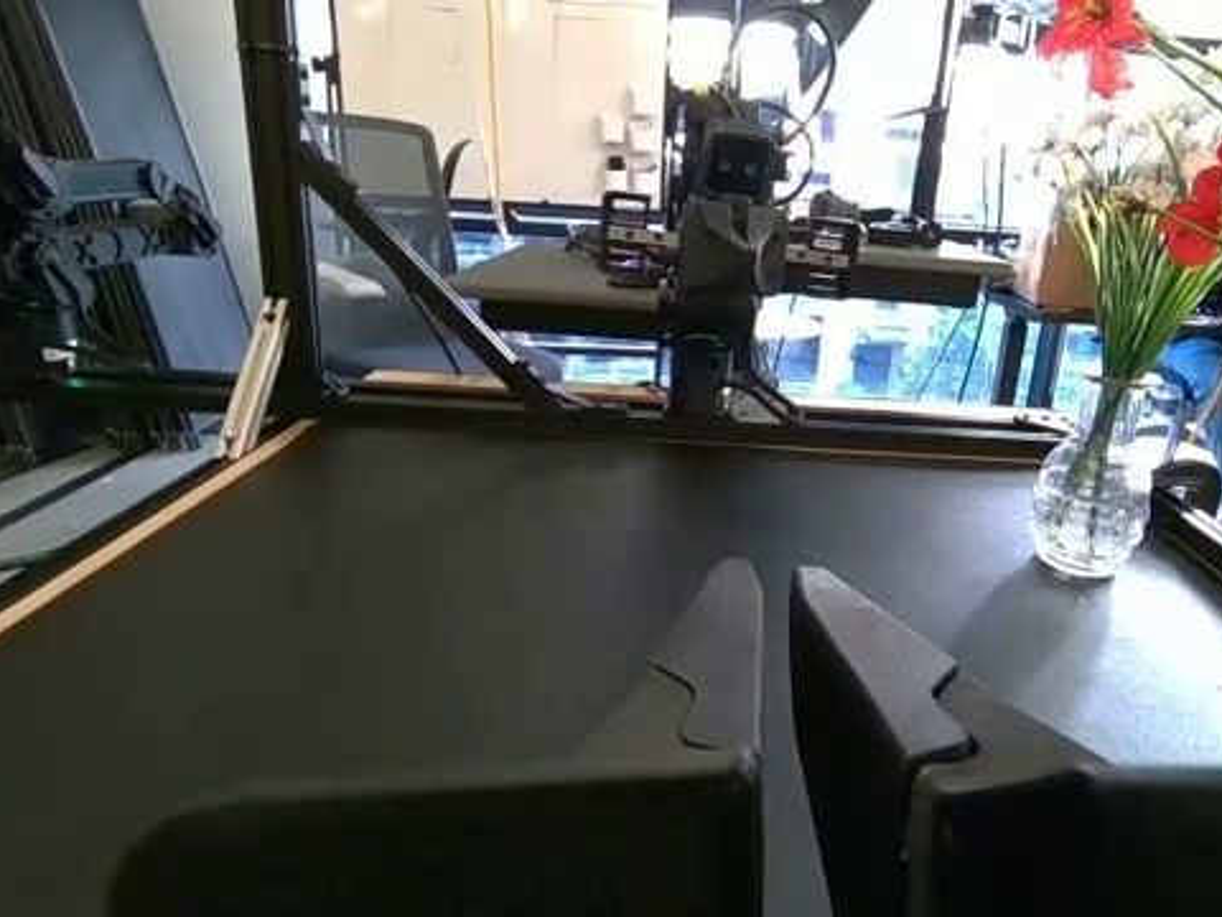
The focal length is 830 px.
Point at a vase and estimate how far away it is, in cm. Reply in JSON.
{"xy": [1090, 508], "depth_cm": 53.3}
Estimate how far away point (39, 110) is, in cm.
238.7
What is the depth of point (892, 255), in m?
1.147
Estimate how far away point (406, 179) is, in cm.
266.7
